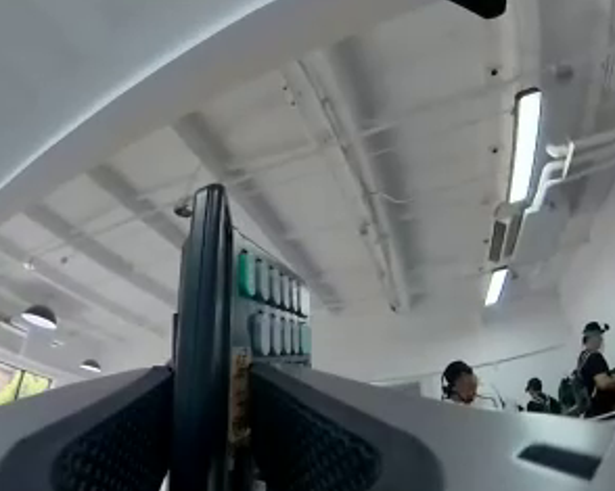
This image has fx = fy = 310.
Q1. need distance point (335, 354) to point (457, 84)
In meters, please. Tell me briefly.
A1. Roughly 5.12m.

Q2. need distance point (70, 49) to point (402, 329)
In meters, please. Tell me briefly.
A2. Roughly 6.56m.

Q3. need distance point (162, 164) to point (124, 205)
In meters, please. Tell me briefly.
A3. Roughly 0.86m.

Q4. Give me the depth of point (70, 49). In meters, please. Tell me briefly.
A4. Depth: 1.91m.

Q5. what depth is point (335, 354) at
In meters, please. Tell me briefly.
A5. 6.27m, roughly.

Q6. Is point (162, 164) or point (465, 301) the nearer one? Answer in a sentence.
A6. Point (162, 164) is closer to the camera.

